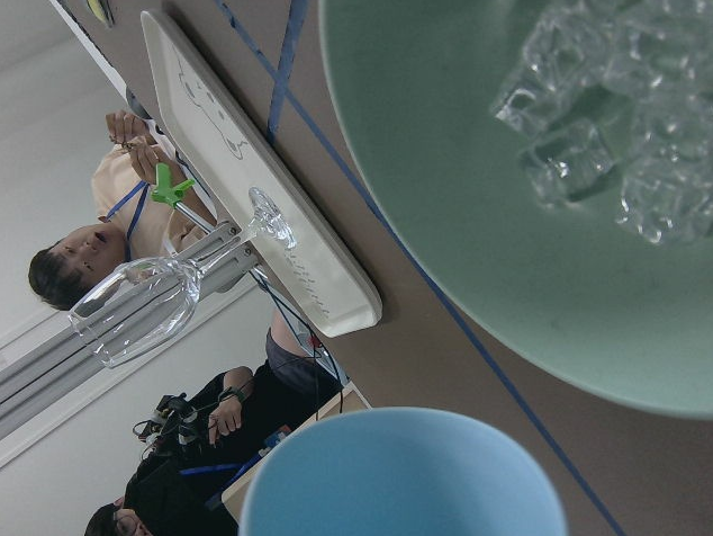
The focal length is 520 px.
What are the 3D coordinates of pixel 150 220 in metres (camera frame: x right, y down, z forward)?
(-0.603, -0.140, 1.532)

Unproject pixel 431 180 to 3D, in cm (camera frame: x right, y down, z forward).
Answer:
(2.5, -3.0, 17.9)

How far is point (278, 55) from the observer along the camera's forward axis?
0.305 m

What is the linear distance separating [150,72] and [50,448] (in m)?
2.261

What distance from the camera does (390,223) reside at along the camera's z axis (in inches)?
7.15

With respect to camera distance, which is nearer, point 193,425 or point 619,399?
point 619,399

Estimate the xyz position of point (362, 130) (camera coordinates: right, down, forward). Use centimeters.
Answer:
(0.2, -4.4, 16.6)

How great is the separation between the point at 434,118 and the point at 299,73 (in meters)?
0.150

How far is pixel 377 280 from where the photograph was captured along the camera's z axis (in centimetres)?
40.0

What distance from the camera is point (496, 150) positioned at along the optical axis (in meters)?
0.178

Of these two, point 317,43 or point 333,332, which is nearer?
point 317,43

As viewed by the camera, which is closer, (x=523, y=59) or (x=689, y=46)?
(x=689, y=46)

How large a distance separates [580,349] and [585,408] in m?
0.139

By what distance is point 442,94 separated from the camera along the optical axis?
170mm

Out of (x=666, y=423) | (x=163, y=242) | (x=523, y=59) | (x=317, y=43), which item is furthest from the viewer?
(x=163, y=242)

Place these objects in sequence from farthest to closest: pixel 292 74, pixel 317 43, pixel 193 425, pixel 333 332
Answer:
1. pixel 193 425
2. pixel 333 332
3. pixel 292 74
4. pixel 317 43

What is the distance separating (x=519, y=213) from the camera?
6.96 inches

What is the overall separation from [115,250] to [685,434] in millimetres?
1551

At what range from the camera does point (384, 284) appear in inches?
15.51

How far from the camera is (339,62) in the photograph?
150 millimetres

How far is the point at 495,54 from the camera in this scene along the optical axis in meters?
0.163

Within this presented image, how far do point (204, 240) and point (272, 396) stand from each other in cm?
98.9

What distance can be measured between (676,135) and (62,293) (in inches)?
60.53
